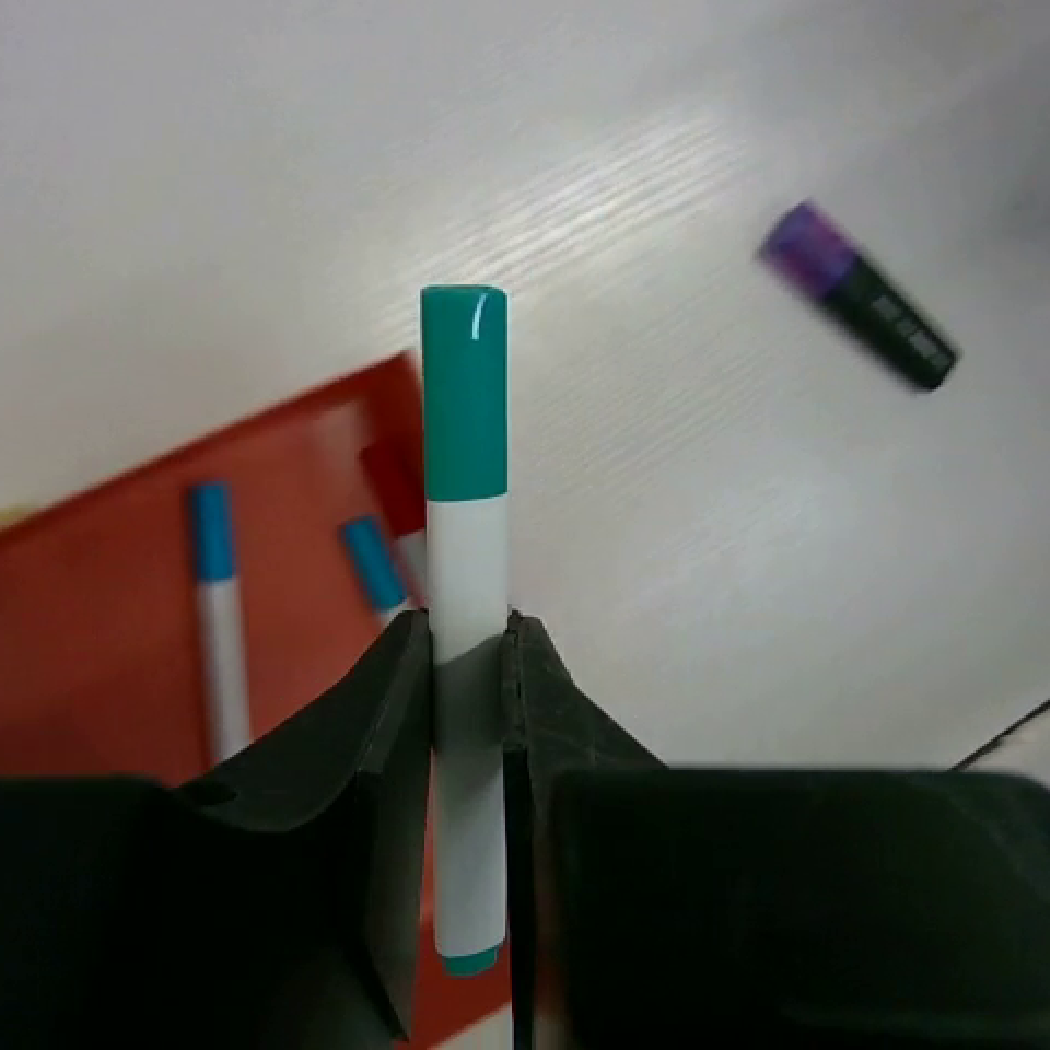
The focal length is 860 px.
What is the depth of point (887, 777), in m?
0.034
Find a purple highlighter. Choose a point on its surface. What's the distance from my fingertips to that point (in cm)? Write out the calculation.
Where the fingertips would meet: pixel (463, 633), depth ≈ 14.9 cm
Purple highlighter: pixel (817, 261), depth ≈ 36.1 cm
Ahead = object depth - fingertip depth = 36.1 - 14.9 = 21.2 cm
Right of the fingertips ≈ 14.0 cm
Down from the fingertips ≈ -13.1 cm
Straight-line distance = √(ahead² + right² + down²) = √(21.2² + 14.0² + (-13.1)²) = 28.6 cm
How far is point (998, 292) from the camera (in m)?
0.398
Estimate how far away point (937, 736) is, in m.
0.423
